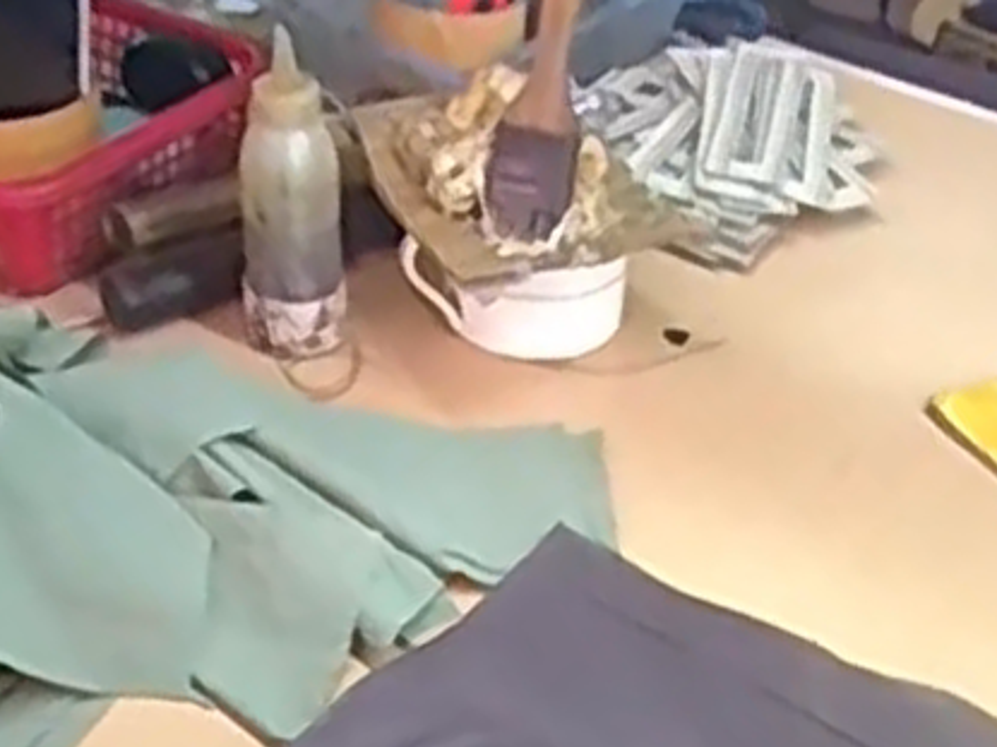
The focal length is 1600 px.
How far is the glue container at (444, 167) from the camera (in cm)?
73.3
